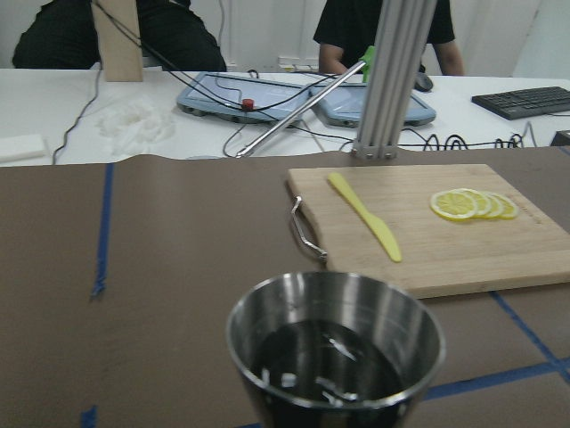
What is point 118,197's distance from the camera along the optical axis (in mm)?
513

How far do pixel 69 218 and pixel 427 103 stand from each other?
40.41 inches

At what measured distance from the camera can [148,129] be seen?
2.805 feet

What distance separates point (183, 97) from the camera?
96.7 centimetres

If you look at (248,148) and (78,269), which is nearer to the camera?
(78,269)

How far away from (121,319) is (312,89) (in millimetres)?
856

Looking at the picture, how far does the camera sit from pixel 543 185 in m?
0.657

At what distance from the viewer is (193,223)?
489 mm

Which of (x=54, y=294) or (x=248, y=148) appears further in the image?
(x=248, y=148)

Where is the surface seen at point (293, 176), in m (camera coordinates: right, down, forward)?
(0.011, -0.055, 0.563)

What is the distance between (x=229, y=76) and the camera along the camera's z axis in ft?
3.612

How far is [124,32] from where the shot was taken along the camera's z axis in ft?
3.274

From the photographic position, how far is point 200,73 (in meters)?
1.100

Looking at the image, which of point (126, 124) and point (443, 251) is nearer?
point (443, 251)

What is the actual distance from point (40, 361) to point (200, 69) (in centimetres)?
108.9

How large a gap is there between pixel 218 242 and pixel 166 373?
0.539 ft

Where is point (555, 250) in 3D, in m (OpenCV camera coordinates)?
(0.323, 0.040, 0.494)
